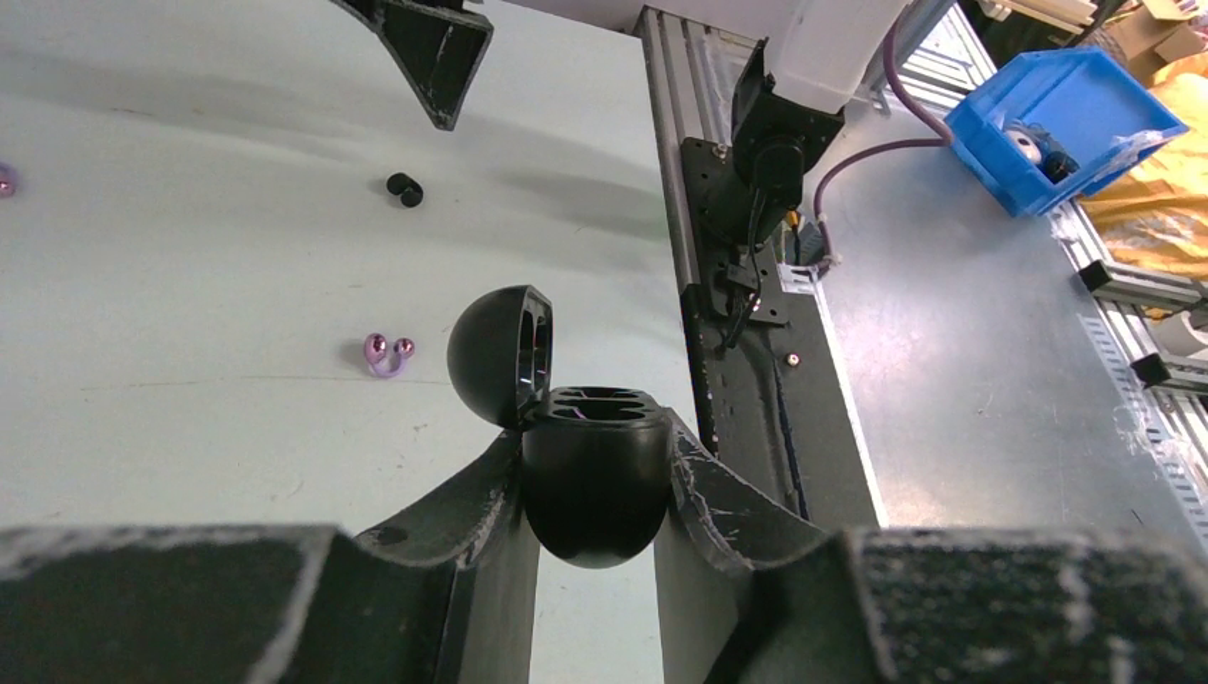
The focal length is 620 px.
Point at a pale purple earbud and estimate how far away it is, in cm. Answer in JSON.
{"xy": [375, 342], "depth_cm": 36.7}
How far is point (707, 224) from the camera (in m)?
0.508
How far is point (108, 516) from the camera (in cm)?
29.0
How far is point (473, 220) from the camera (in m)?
0.452
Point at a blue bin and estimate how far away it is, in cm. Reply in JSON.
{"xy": [1067, 91], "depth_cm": 78.0}
